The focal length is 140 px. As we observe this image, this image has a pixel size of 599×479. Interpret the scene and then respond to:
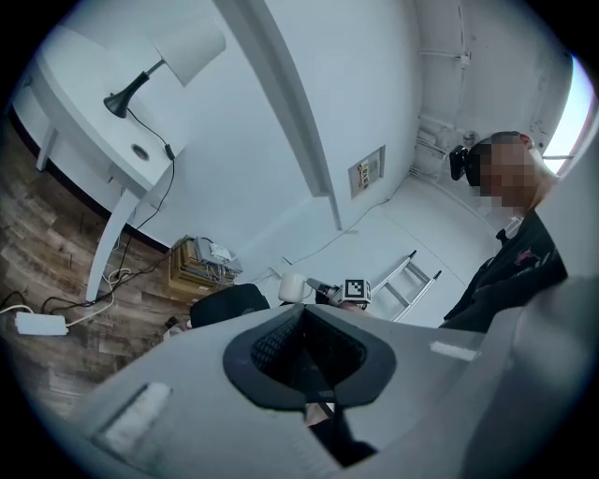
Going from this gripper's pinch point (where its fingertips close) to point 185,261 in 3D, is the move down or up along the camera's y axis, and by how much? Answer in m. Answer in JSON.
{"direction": "down", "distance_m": 0.110}

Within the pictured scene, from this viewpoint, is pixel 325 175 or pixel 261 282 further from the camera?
pixel 261 282

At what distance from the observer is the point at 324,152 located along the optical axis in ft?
2.978

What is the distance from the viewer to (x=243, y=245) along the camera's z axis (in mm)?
1270

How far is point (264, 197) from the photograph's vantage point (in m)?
1.079

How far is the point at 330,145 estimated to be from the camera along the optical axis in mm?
894

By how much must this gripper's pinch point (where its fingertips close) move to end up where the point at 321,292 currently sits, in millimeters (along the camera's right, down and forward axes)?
(52, 121, 305)

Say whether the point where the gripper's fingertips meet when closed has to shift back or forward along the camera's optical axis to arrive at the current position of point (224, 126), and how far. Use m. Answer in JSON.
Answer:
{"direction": "forward", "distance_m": 0.506}

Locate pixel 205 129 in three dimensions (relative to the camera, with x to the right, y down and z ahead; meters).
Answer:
(-0.523, -0.575, 0.573)

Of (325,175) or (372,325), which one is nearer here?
(372,325)

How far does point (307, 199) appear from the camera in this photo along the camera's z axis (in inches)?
52.46

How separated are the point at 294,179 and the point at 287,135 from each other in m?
0.348

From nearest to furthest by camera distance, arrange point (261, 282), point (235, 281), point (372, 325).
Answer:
point (372, 325), point (235, 281), point (261, 282)

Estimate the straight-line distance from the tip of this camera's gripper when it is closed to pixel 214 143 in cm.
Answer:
93.9

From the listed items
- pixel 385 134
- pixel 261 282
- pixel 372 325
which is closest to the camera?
pixel 372 325

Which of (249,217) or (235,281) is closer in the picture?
(249,217)

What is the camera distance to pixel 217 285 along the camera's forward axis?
988mm

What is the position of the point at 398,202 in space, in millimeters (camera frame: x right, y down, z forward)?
(1419, -487, 1836)

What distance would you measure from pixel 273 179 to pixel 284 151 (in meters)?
0.220

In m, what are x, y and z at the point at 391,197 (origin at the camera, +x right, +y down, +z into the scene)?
(1.350, -0.567, 1.898)

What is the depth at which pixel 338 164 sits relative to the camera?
1045mm

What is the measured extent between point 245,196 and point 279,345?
1.061 meters

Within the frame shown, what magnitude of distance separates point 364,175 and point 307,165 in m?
0.677

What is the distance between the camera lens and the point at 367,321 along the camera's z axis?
0.236ft

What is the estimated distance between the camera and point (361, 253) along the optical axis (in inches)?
64.91

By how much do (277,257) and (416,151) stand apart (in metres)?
2.403

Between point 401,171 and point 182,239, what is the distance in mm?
2594
